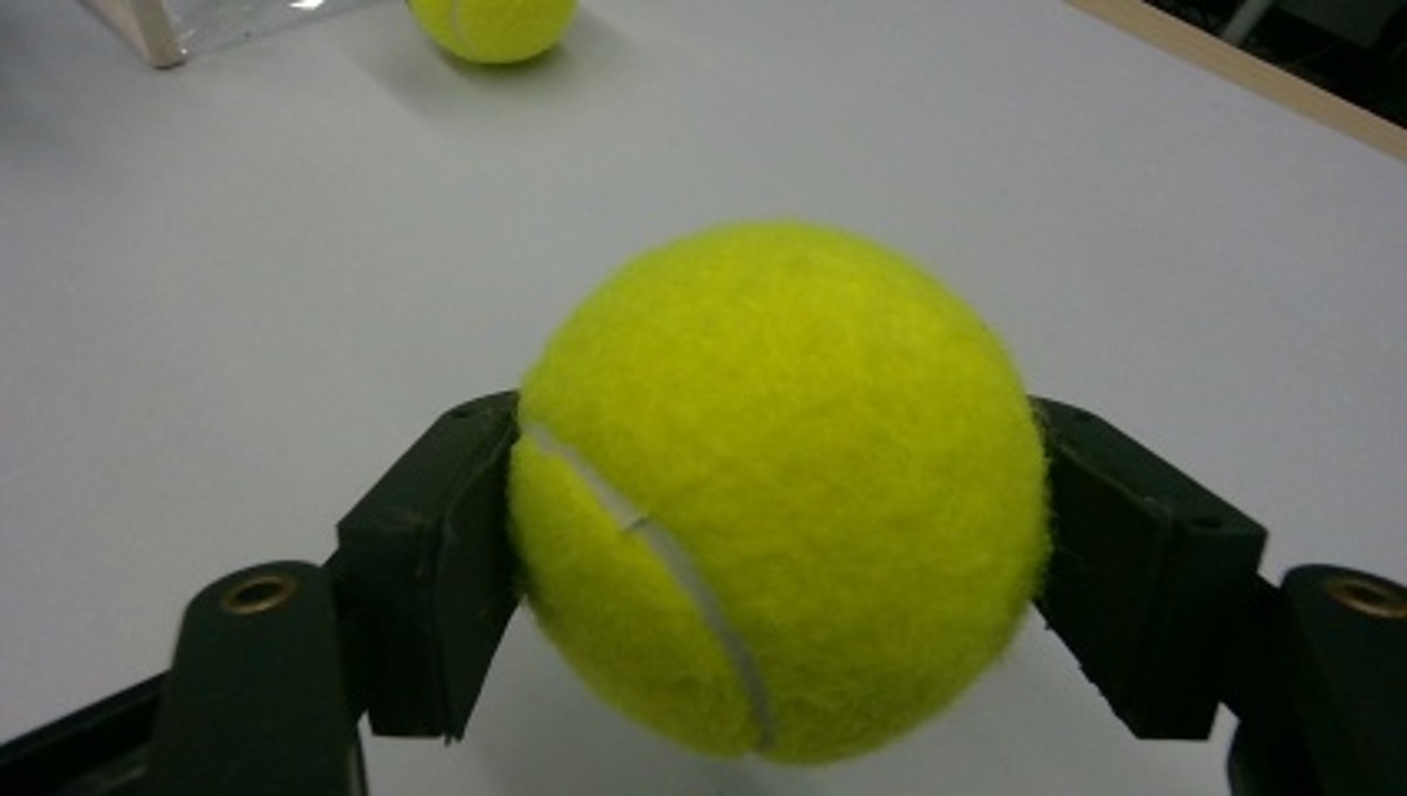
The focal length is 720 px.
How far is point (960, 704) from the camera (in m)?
0.161
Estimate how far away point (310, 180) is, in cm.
23.4
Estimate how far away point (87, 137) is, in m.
0.235
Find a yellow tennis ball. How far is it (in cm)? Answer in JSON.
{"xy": [778, 479], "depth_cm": 6.8}
